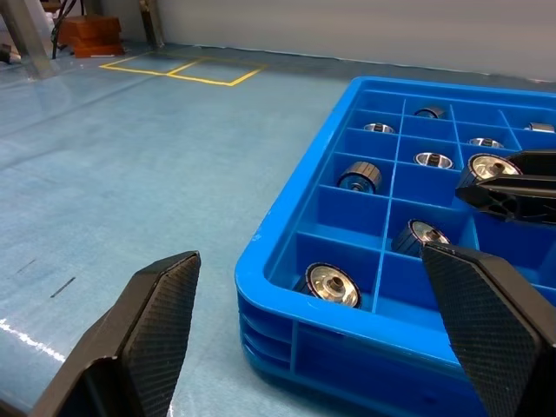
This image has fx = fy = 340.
Q1. What is the distance between the camera and the spot at pixel (191, 146)? (Unit: centimetres) No need to be exact.
A1. 39cm

Q2. What is the distance between the camera and the spot at pixel (496, 69)? (Unit: centimetres) No need to be exact.
A2. 61cm

Q3. What is the distance between the camera and the spot at pixel (69, 342)? (Unit: centimetres) No need to be exact.
A3. 19cm

Q4. What is the distance between the camera and the spot at pixel (96, 288)? (Unit: centimetres) No need to be exact.
A4. 22cm

Q5. What is the distance between the camera and the spot at pixel (501, 194)? (Unit: centimetres) No need to be exact.
A5. 19cm

Q6. What is the distance between the camera and the spot at pixel (260, 235)? (Unit: centimetres) No need to be exact.
A6. 17cm

Q7. How far off is the spot at pixel (455, 332) from whoever took this picture? (Unit: centimetres) No need to be exact.
A7. 9cm

